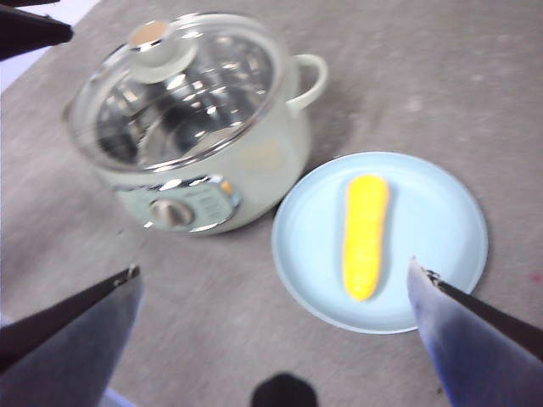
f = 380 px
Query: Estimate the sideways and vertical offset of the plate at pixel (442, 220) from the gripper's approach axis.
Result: right 16.6 centimetres and down 8.5 centimetres
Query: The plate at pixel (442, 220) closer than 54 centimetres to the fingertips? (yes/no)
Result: yes
